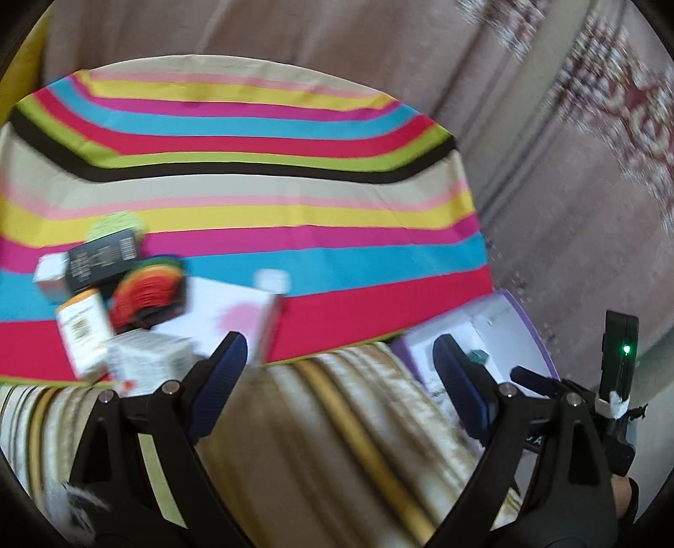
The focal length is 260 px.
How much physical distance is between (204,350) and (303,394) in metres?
0.07

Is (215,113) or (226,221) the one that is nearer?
(226,221)

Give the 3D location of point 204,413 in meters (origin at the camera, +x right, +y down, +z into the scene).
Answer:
(-0.045, 0.049, 0.066)

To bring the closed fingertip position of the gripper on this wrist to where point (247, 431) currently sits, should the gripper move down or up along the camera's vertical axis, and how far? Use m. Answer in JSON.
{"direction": "down", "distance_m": 0.065}

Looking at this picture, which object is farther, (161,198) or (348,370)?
(161,198)

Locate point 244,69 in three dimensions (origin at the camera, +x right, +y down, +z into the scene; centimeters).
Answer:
(-21.7, -44.0, 43.4)

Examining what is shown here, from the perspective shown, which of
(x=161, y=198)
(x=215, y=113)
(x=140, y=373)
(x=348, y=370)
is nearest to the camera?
(x=140, y=373)

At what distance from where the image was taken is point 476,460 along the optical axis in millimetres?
132

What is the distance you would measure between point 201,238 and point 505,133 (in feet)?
3.33

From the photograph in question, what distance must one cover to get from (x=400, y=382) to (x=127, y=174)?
0.46m

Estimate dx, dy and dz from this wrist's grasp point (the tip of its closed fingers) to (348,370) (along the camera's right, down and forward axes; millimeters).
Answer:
(7, 50, 64)

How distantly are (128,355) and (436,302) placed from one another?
1.141 ft

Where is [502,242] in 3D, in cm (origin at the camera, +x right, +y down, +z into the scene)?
(69.1, -9.4, 94.3)

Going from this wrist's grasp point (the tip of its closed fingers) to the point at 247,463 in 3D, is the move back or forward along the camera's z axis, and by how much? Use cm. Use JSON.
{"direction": "back", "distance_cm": 2.6}

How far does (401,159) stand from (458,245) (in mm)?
230

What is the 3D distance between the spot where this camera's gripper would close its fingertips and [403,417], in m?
0.09

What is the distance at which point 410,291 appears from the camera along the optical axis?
13.25 inches

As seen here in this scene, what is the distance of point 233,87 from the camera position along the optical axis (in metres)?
0.44

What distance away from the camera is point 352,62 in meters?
0.52

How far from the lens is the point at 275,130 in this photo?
493 mm

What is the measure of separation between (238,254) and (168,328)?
0.13m

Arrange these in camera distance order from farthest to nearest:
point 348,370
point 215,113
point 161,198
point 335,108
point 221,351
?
point 335,108 → point 215,113 → point 161,198 → point 348,370 → point 221,351

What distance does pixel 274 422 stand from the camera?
135 mm

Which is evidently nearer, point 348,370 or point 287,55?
point 348,370

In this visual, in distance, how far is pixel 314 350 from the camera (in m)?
0.23

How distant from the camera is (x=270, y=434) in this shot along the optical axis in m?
0.13

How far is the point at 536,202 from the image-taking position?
2.601 ft
